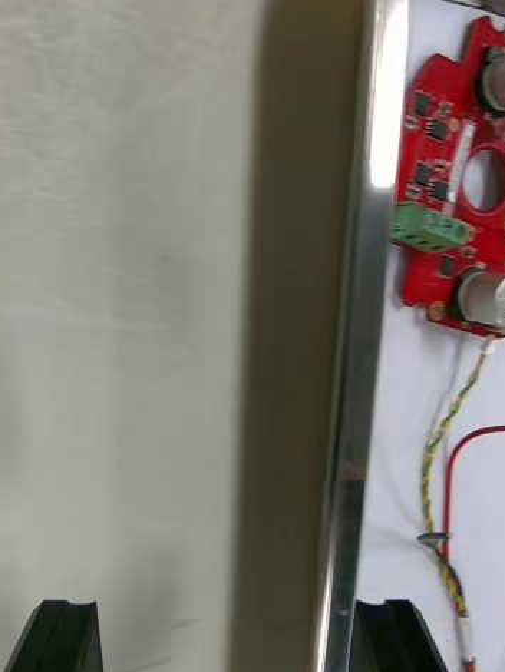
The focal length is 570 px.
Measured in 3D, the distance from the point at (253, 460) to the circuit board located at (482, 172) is 0.119 metres.
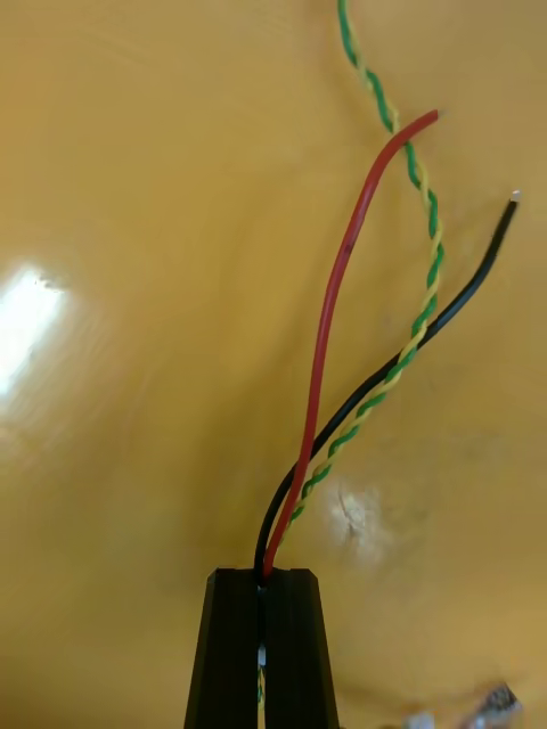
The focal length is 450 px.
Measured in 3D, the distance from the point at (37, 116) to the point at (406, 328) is 0.081 metres.
